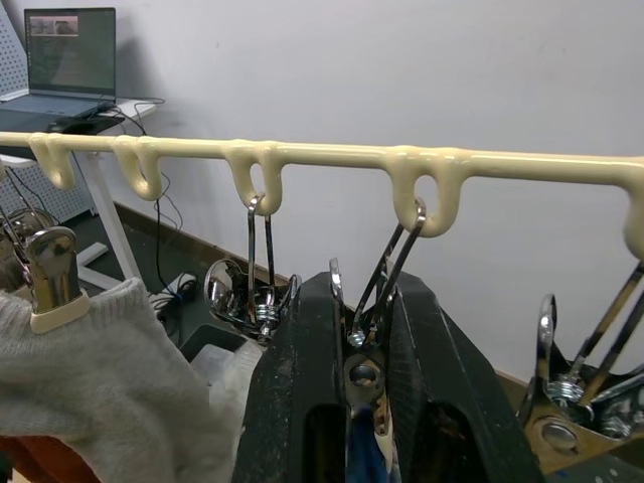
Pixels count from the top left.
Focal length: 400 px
Point x=9, y=306 — depth?
A. 0.143 metres
B. 0.238 metres
A.
depth of point x=628, y=30 relative to point x=456, y=195, how much more
A. 0.097 metres
B. 0.207 metres
C. 0.046 metres
D. 0.441 metres
D.
am i right that the dark metal clip seen at x=363, y=374 is further from camera than point x=570, y=77
A. Yes
B. No
B.
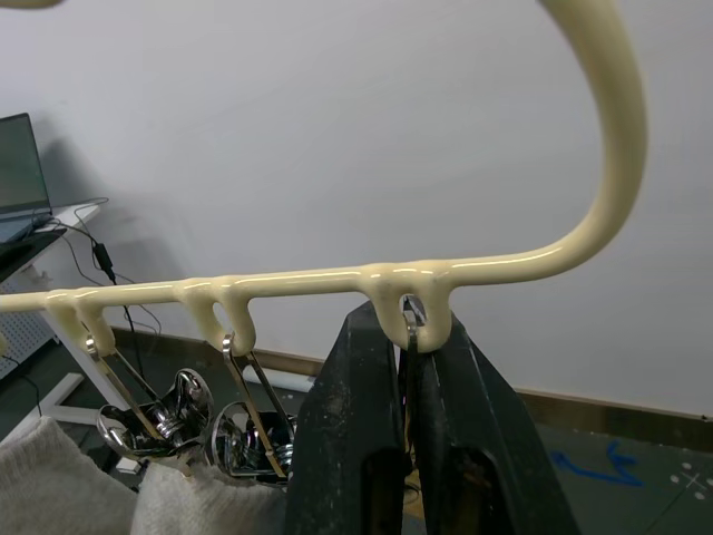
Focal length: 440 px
Point x=435, y=22 — depth?
A. 1.168 metres
B. 0.613 metres
B.
am i right that point x=453, y=406 is further from camera than point x=81, y=219
A. Yes
B. No
B.
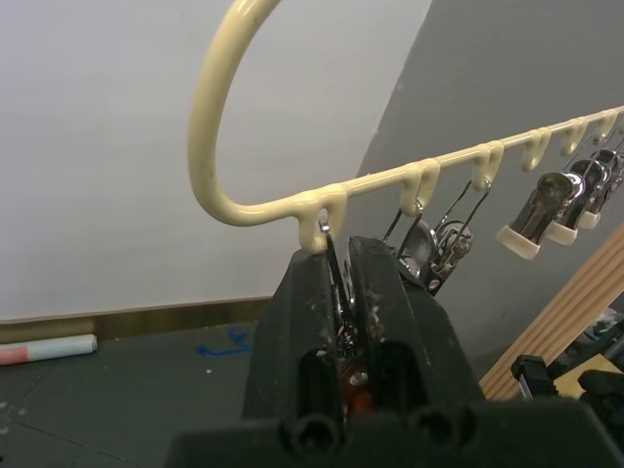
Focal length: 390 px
Point x=386, y=312 — depth?
A. 0.033 metres
B. 0.015 metres
C. 0.069 metres
C.
am i right that point x=78, y=355 is further from camera than point x=290, y=319
A. Yes
B. No
A.
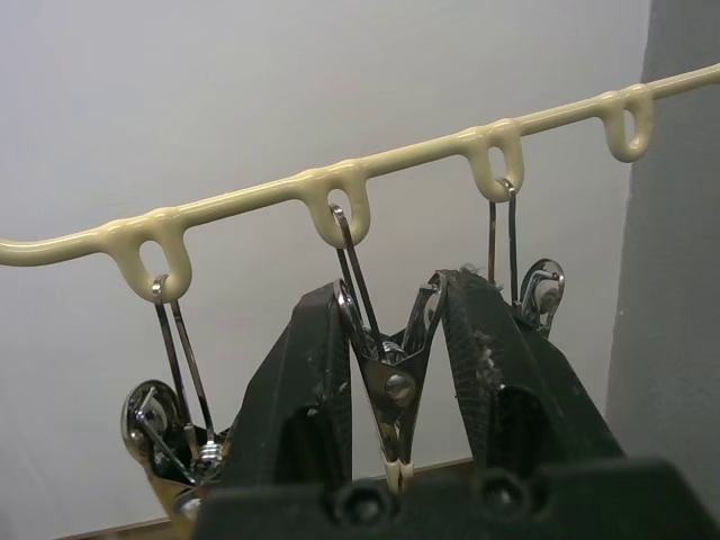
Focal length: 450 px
The clip seen at x=385, y=388 — depth?
A. 0.062 metres
B. 0.150 metres
C. 0.097 metres
C.
am i right that point x=471, y=278 is further from camera than point x=167, y=411
A. No
B. Yes
A.
